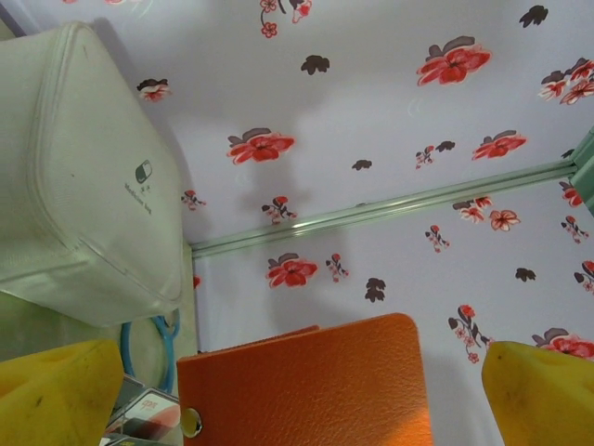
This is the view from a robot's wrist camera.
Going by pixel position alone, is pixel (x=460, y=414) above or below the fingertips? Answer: below
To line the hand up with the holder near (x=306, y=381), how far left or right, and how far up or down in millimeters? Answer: right by 2 mm; down by 8 mm
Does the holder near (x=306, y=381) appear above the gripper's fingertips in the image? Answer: no
